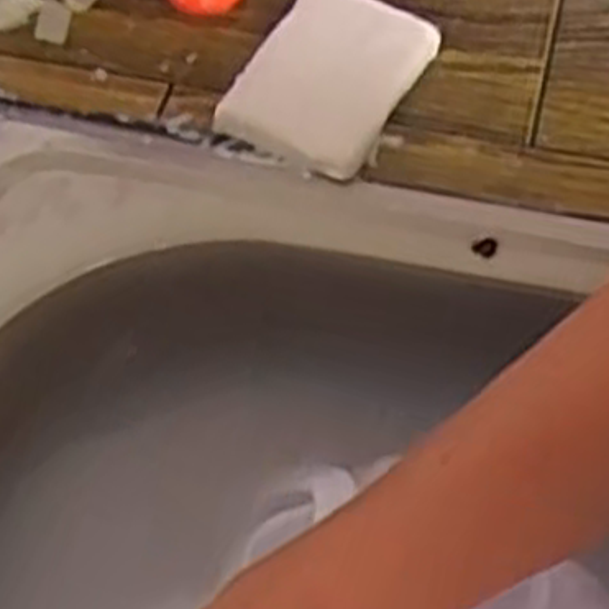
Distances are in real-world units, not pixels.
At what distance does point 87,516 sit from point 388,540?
0.505ft

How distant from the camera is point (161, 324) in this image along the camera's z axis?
17.40 inches

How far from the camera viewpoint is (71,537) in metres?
0.430

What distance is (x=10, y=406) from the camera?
428 millimetres

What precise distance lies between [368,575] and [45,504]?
15.9 centimetres

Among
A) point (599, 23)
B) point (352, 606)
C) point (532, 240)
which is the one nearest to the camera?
point (352, 606)

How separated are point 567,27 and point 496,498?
0.238 metres

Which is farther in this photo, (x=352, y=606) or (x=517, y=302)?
(x=517, y=302)

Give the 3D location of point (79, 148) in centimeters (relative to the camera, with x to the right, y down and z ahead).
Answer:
(-8.4, -5.8, 45.8)

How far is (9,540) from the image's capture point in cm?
42.3

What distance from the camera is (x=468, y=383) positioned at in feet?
1.466

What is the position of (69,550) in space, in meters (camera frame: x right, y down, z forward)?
(-0.082, 0.086, 0.429)

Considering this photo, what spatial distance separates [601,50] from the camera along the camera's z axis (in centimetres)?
48.2

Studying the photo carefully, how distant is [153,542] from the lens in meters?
0.437

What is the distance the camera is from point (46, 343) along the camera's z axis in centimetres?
43.2

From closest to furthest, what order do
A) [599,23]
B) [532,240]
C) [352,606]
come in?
[352,606], [532,240], [599,23]

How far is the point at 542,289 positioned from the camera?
42.7cm

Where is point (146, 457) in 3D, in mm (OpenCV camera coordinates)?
(-57, 55, 442)

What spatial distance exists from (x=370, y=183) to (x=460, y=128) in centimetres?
4.5

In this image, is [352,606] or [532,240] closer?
[352,606]

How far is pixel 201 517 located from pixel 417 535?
0.475ft

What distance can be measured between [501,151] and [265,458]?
5.62 inches

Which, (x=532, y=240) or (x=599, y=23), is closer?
(x=532, y=240)
